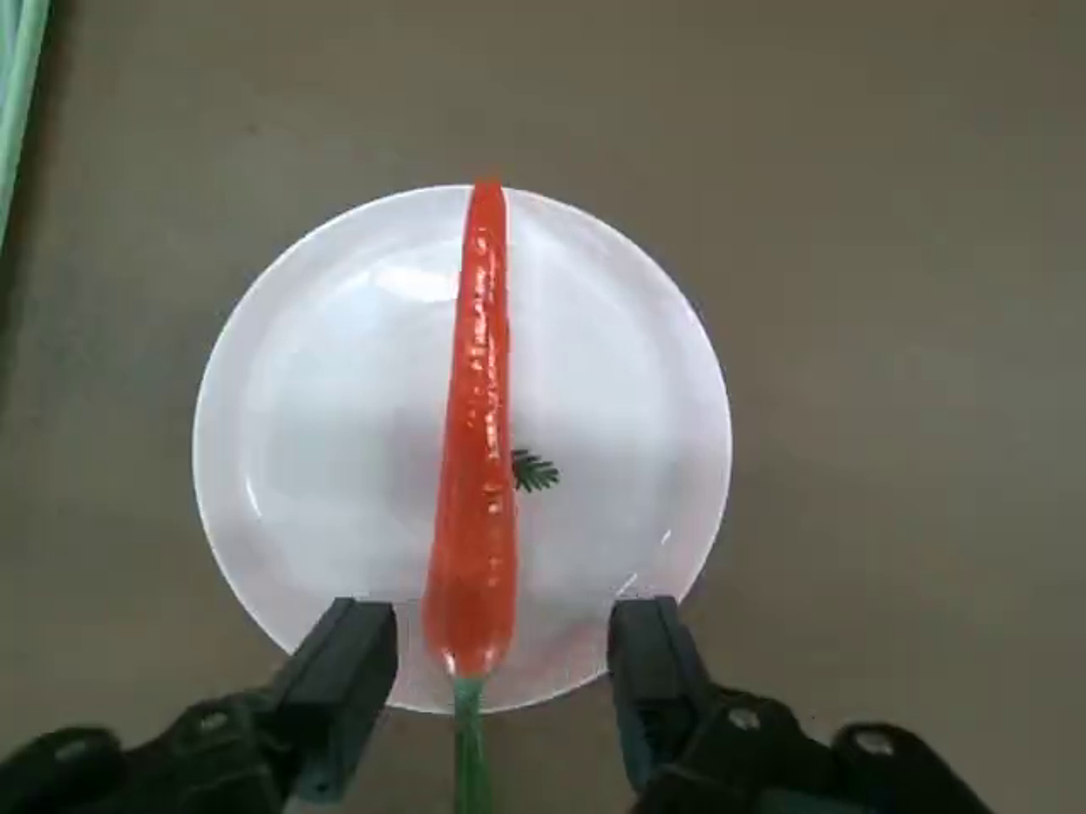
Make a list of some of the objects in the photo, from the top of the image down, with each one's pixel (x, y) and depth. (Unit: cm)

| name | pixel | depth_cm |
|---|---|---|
| white plate | [319, 414] | 22.5 |
| orange carrot | [469, 599] | 20.9 |

